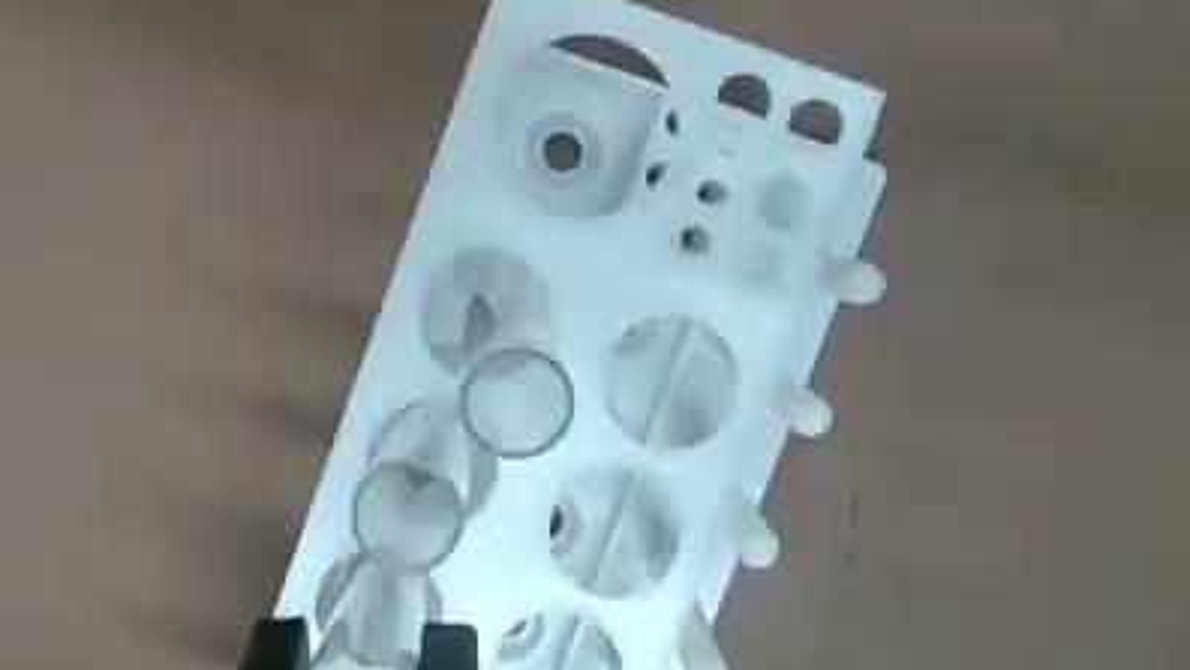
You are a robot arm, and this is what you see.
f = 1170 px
Query: Set the gripper width for the test tubes: how wide is it? Give it in centimetres. A rough figure will do.
Result: 2 cm.
Query: Tell me the distance between the camera and the test tubes. Give it in centimetres. A rough figure will do.
Result: 18 cm.
